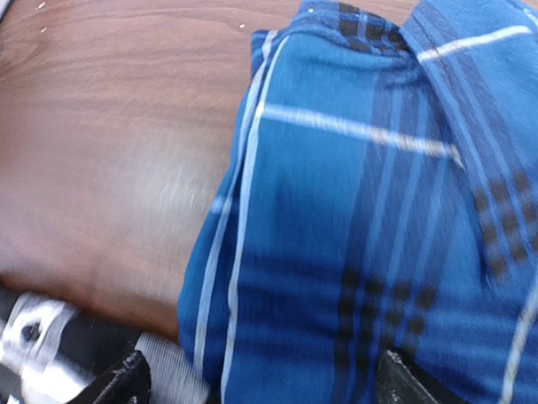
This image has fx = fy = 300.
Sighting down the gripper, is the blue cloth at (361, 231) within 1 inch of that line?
No.

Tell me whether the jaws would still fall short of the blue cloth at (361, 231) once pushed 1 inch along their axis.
No.

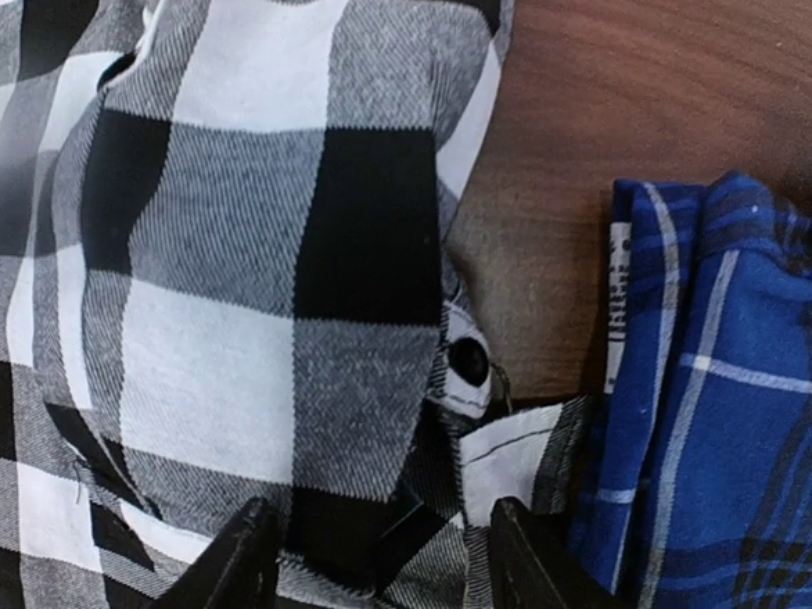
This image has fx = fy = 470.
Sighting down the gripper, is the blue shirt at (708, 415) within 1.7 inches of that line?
No.

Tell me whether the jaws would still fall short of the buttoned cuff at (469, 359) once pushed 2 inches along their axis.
No.

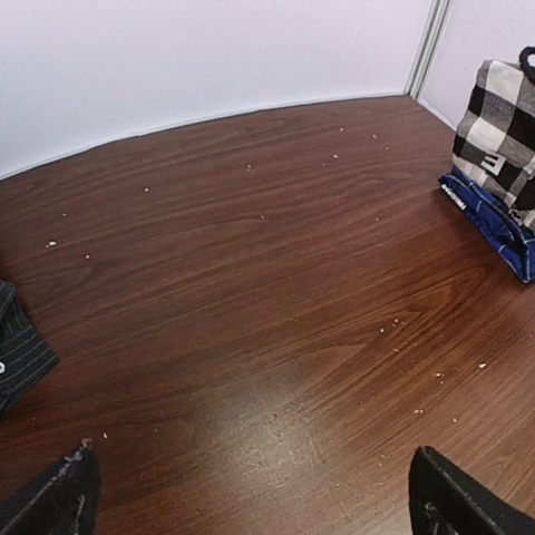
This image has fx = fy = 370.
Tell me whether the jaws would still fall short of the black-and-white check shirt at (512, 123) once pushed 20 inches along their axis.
No.

